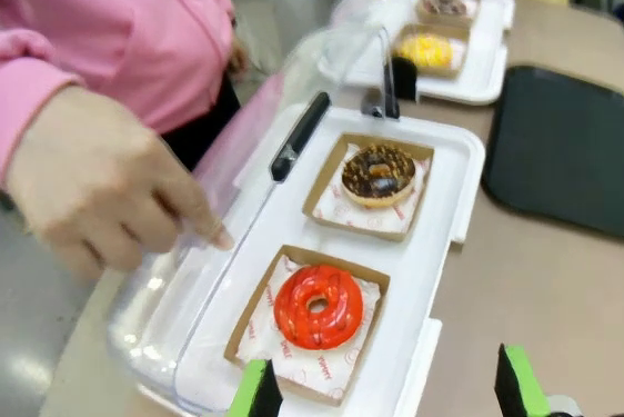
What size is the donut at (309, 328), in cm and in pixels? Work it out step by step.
True size ≈ 9.1 cm
Edge pixels: (274, 307), (363, 307)
Size in the image = 363 − 274 = 89 px
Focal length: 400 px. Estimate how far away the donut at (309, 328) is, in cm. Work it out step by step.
Distance from the camera = focal length × true size ÷ size in the image = 400 × 9.1 ÷ 89 = 40.9 cm
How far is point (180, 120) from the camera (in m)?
0.678
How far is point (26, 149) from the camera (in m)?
0.171
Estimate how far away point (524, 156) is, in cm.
53.4
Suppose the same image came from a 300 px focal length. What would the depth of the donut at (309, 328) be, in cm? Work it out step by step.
Distance from the camera = focal length × true size ÷ size in the image = 300 × 9.1 ÷ 89 = 30.7 cm
